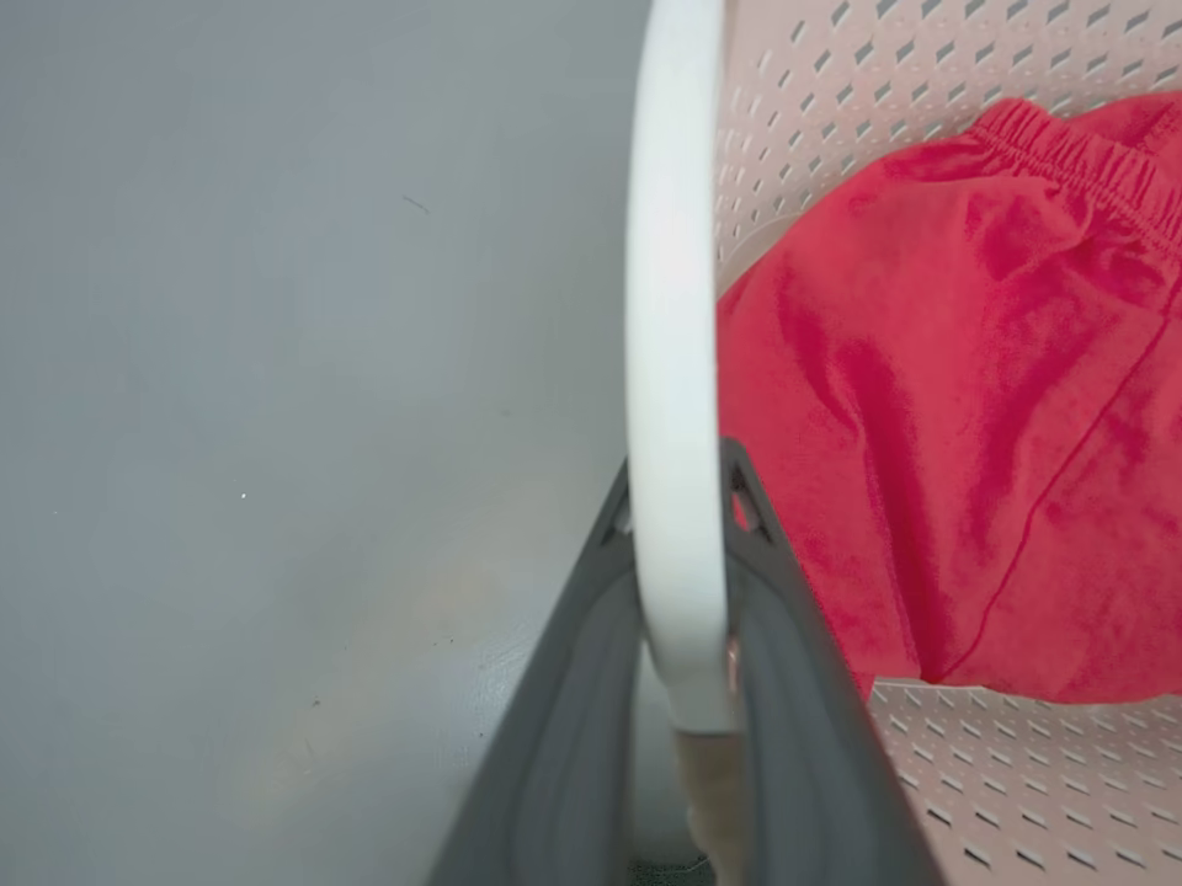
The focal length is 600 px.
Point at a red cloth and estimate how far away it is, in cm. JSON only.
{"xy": [1080, 416], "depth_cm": 15.8}
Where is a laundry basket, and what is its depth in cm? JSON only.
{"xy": [1162, 791], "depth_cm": 14.2}
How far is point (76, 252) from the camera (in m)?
0.358
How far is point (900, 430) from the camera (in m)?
0.160
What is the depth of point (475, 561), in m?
0.362
